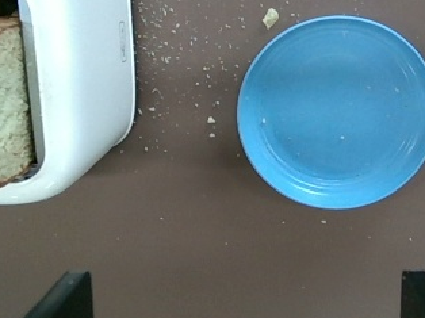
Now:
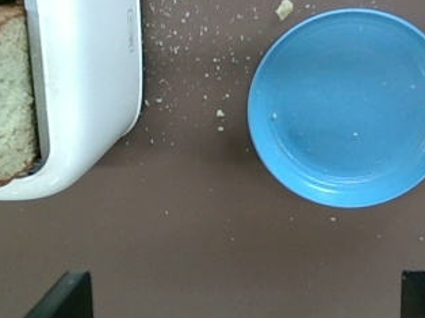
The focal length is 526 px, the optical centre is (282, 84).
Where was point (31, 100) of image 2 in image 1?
[27, 107]
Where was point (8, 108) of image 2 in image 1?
[5, 114]
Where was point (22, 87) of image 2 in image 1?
[18, 94]
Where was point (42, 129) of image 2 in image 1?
[38, 134]
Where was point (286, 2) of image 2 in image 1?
[272, 11]
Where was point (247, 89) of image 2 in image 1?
[236, 96]
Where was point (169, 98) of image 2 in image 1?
[162, 106]
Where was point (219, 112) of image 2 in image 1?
[210, 119]
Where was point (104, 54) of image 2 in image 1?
[97, 63]
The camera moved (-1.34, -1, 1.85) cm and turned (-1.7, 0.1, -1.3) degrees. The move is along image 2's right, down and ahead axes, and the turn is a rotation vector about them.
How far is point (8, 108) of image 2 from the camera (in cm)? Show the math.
Match in image 1: (5, 114)
Lens distortion: small
Without the rotation = (5, 114) rotated by (1.7, -0.1, 1.3) degrees = (4, 92)
Shift in y = 92 - 108 = -16 px
Pixels from centre = 92 - 84 = 8 px
Depth = (focal length * move down - pixels from centre * move ahead) / shift = (526 * (-1) - 8 * 1.85) / (-16) = (-526 - 14.8) / (-16) = -540.8 / (-16) = 33.8 cm
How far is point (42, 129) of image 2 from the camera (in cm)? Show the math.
Match in image 1: (38, 134)
Lens distortion: small
Without the rotation = (38, 134) rotated by (1.7, -0.1, 1.3) degrees = (37, 113)
Shift in y = 113 - 129 = -16 px
Pixels from centre = 113 - 84 = 29 px
Depth = (focal length * move down - pixels from centre * move ahead) / shift = (526 * (-1) - 29 * 1.85) / (-16) = (-526 - 53.65) / (-16) = -579.65 / (-16) = 36.2 cm
